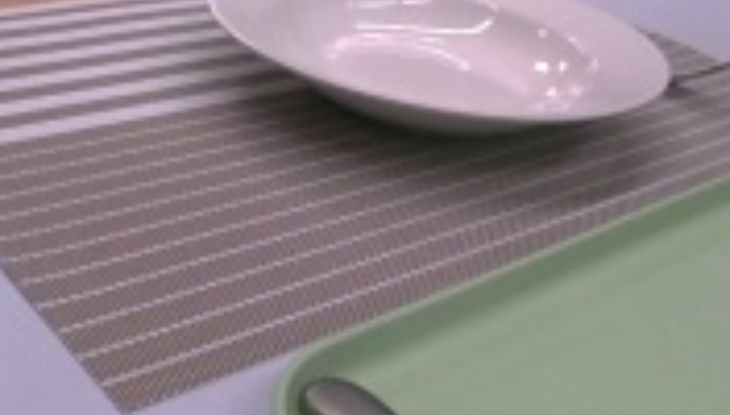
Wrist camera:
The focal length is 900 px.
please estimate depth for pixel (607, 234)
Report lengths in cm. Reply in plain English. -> The estimated depth of pixel (607, 234) from the camera is 32.7 cm.
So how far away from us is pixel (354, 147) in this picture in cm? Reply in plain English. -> From the lens, pixel (354, 147) is about 37.9 cm away.
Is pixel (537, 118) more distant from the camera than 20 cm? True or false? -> true
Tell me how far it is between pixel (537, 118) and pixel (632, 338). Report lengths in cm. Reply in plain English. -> The straight-line distance between pixel (537, 118) and pixel (632, 338) is 9.7 cm.
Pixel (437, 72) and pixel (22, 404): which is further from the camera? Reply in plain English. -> Given pixel (437, 72) and pixel (22, 404), the farther one from the lens is pixel (437, 72).
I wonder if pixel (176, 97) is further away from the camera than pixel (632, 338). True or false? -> true
